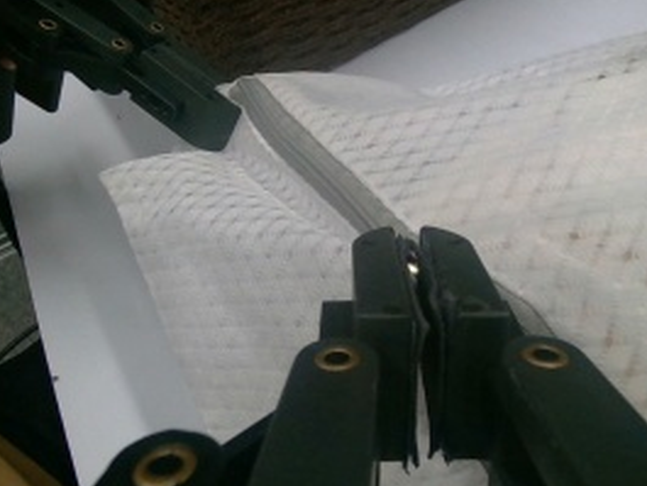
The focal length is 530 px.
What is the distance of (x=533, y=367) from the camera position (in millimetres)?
66

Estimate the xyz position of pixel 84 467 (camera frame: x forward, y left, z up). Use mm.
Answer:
(220, 95, -90)

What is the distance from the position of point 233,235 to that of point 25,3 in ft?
0.350

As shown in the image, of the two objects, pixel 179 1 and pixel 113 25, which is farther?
pixel 179 1

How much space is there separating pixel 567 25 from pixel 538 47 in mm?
31

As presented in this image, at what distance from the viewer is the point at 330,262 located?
0.160 m

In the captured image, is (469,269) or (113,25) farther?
(113,25)

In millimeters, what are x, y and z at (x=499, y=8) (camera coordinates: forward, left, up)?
(364, -125, 166)

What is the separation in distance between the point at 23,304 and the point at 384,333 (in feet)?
4.389

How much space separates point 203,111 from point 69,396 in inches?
5.54

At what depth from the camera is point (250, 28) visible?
1.009ft

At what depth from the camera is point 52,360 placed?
25.6 cm

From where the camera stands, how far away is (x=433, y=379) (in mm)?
85

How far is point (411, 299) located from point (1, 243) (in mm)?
1445

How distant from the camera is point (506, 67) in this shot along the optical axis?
0.323m

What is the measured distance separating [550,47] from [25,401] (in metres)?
0.413

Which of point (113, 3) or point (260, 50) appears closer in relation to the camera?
point (113, 3)

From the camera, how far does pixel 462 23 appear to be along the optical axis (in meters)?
0.361

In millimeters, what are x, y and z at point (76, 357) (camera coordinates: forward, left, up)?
(254, 113, -53)

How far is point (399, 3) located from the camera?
349 mm

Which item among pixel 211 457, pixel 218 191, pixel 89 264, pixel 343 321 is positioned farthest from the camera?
pixel 89 264

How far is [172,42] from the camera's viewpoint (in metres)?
0.208

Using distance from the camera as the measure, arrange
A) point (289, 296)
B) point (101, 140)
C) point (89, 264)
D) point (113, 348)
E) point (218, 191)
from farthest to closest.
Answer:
point (101, 140) → point (89, 264) → point (113, 348) → point (218, 191) → point (289, 296)
